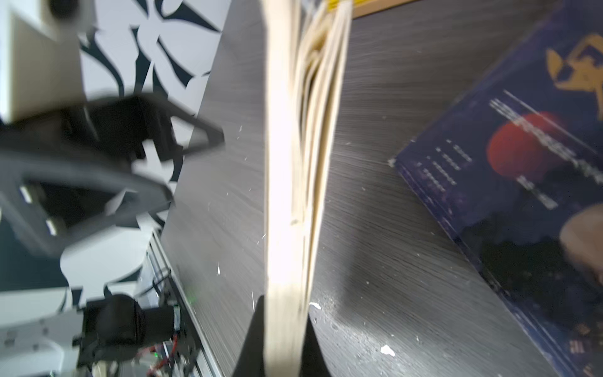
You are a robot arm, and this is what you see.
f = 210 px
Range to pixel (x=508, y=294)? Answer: Estimated at 13 cm.
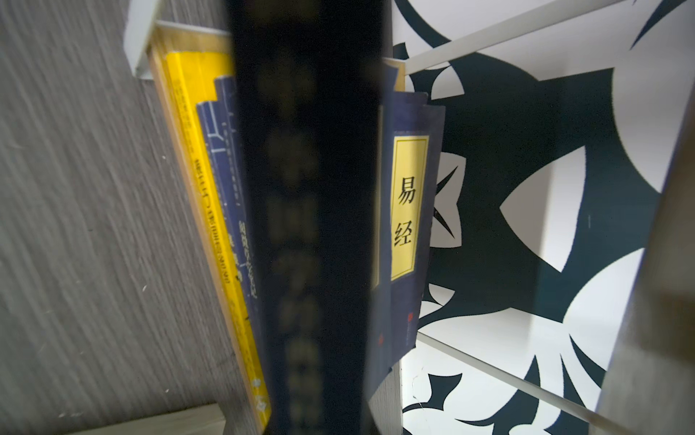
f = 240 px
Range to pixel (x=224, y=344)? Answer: Estimated at 18 cm.
